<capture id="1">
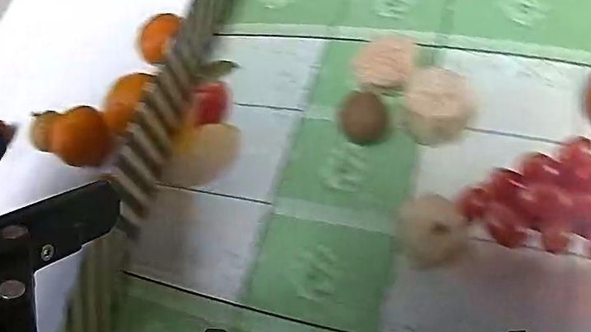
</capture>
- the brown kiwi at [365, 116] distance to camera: 20.9 centimetres
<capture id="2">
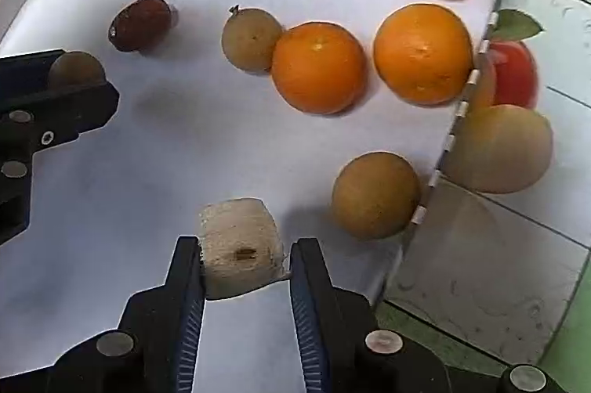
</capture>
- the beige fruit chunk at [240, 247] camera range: 11.1 centimetres
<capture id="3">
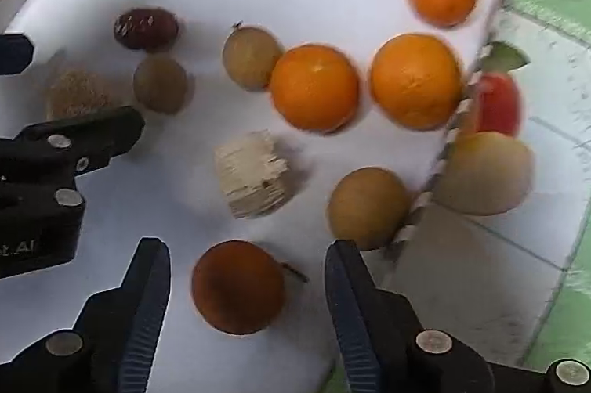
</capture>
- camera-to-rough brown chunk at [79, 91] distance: 18.9 centimetres
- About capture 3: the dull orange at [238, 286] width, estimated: 3.1 centimetres
